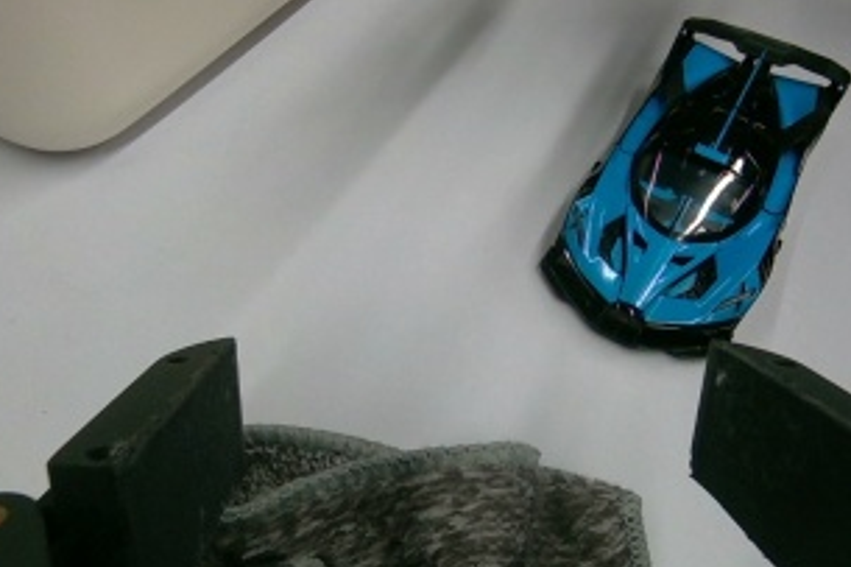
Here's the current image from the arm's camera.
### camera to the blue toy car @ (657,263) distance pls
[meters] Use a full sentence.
The blue toy car @ (657,263) is at a depth of 0.196 meters.

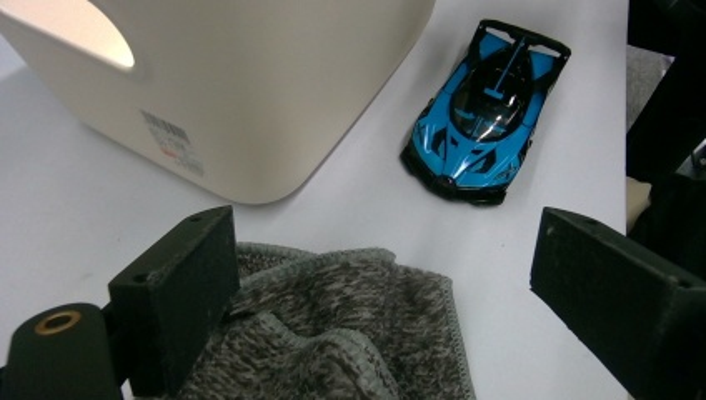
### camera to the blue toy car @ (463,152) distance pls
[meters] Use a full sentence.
The blue toy car @ (463,152) is at a depth of 0.211 meters.

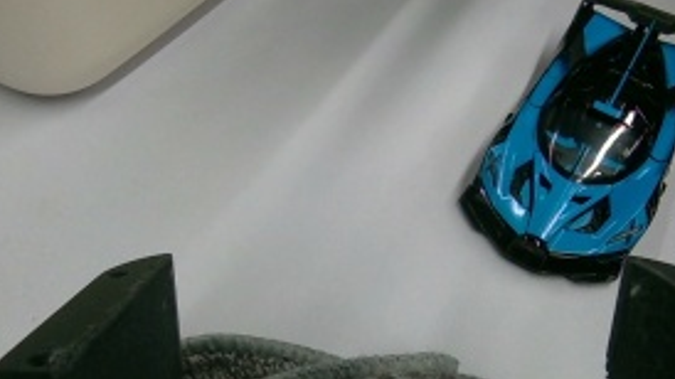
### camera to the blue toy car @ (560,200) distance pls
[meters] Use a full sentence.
The blue toy car @ (560,200) is at a depth of 0.203 meters.

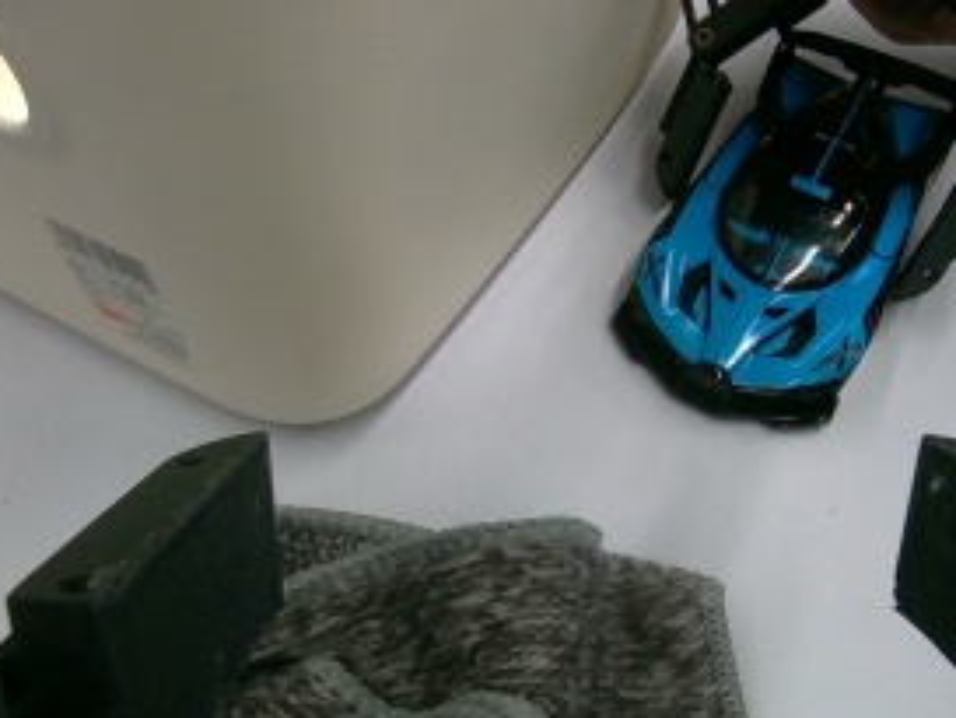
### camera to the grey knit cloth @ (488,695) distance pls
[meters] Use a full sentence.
The grey knit cloth @ (488,695) is at a depth of 0.130 meters.

